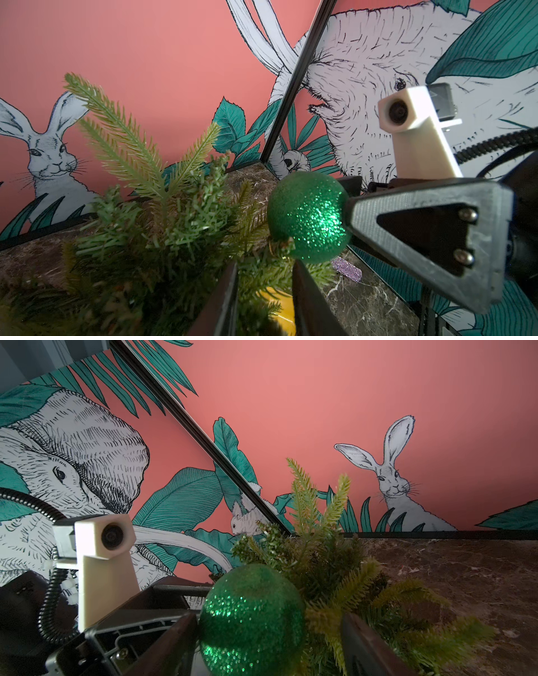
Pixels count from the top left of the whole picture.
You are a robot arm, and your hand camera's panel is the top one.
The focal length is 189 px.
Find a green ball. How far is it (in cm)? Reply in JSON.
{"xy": [307, 217], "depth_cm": 10.4}
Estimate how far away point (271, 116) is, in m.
0.770
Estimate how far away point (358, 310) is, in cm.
50.1
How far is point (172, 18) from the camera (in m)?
0.364
